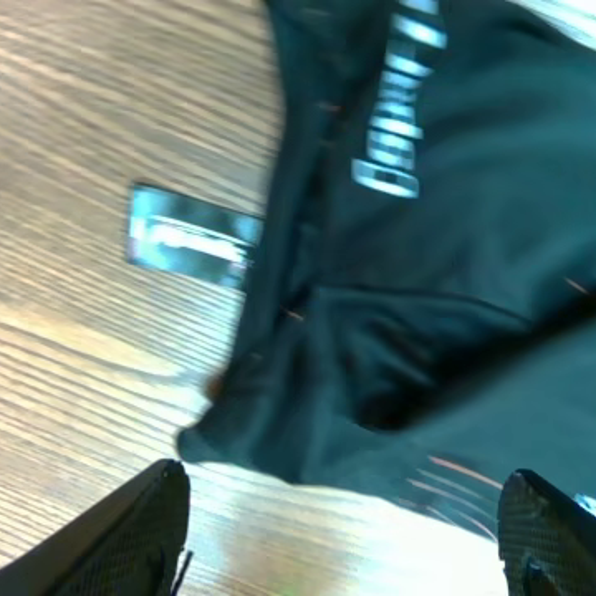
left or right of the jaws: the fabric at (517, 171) right
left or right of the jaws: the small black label left
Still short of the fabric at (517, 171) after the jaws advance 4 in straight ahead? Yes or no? no
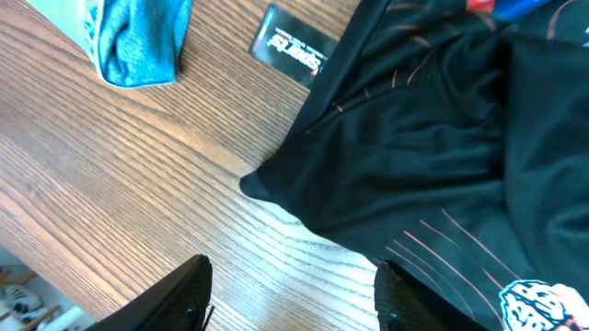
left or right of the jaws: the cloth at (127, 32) left
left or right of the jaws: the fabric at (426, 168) right
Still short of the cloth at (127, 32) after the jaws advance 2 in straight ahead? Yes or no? yes
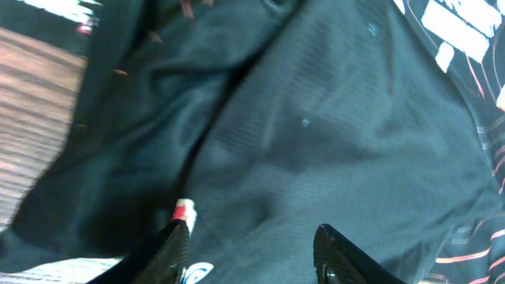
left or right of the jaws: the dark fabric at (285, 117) right
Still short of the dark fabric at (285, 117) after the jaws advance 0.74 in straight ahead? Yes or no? yes
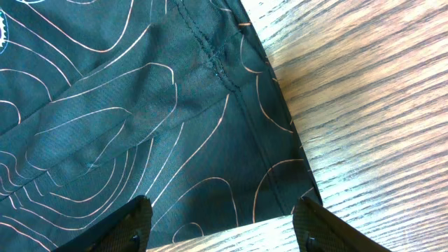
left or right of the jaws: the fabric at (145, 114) left
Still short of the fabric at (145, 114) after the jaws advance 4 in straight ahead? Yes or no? no
